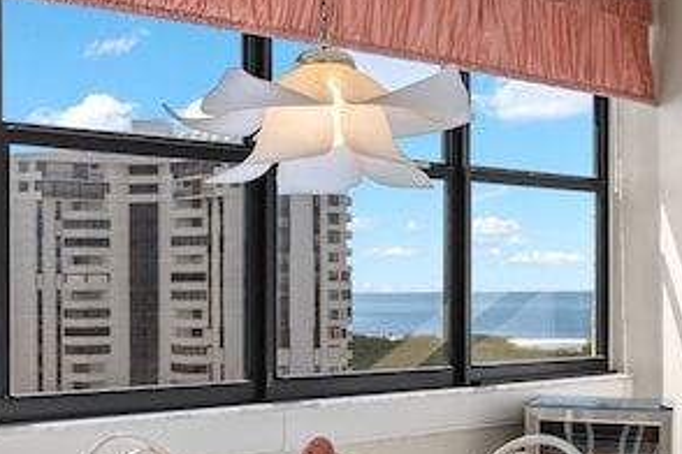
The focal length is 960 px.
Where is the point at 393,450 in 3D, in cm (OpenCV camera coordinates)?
(19, 84, 357)

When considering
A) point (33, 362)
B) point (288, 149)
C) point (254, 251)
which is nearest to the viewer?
point (288, 149)

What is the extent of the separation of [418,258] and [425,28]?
0.91 meters

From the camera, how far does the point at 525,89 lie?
4300mm

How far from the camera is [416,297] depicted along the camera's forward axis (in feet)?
12.9

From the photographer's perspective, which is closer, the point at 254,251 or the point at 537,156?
the point at 254,251

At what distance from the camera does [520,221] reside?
4.29m

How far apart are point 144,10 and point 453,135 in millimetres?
1541

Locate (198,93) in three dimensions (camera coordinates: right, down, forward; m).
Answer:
(-0.50, -0.46, 3.33)

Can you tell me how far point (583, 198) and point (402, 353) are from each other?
4.01 ft

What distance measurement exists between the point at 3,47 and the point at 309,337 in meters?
1.50

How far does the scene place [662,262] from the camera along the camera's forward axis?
4271mm

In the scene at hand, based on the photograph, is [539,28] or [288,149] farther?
[539,28]

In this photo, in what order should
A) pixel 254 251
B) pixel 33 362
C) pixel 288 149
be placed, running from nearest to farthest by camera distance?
pixel 288 149, pixel 33 362, pixel 254 251

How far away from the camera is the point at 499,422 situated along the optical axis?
3.89 m

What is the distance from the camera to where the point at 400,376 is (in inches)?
149

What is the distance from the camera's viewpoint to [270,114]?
6.93 ft

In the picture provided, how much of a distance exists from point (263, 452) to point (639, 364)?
1.97 metres

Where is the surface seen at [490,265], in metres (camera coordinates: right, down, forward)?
(0.63, 0.17, 4.17)

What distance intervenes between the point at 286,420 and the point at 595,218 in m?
1.97

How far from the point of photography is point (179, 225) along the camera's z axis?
3258 mm

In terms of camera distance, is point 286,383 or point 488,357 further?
point 488,357

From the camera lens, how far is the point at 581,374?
438 cm
